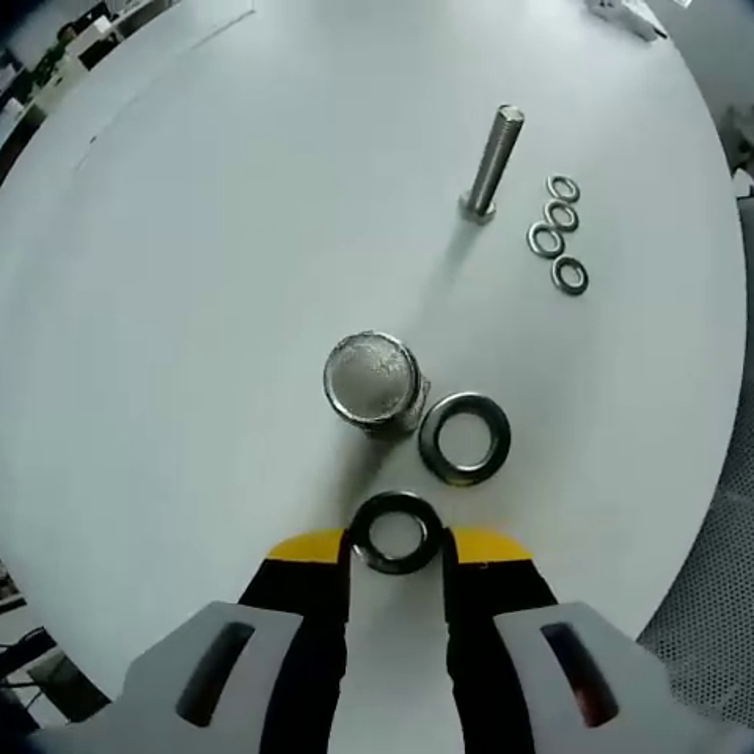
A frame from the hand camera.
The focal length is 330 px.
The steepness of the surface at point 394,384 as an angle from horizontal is 2°.
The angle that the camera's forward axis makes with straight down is 7°.
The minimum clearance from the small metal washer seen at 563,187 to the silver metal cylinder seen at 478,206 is 3.8 centimeters.
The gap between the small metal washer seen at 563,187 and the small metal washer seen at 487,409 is 10.8 centimeters.
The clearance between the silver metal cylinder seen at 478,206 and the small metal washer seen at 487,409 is 7.6 centimeters.
